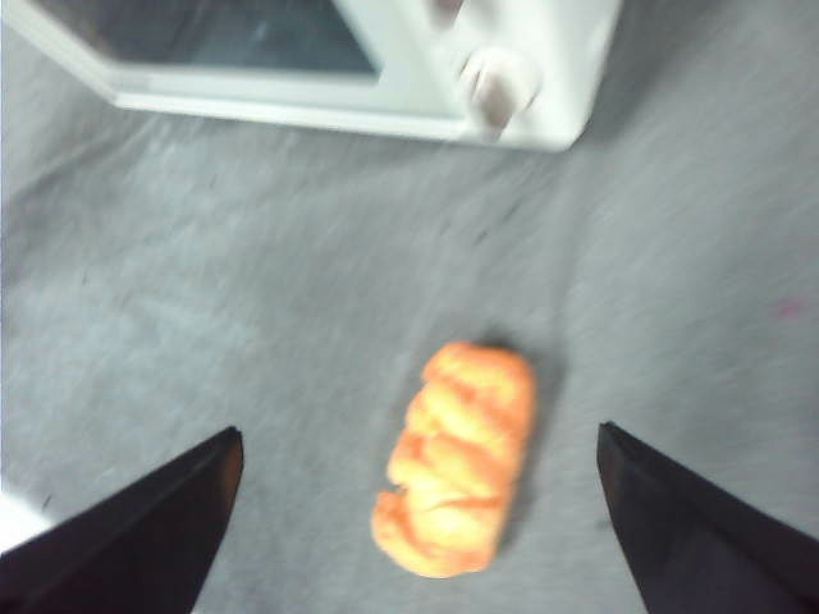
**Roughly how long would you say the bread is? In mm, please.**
About 106 mm.

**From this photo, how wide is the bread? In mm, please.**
About 59 mm.

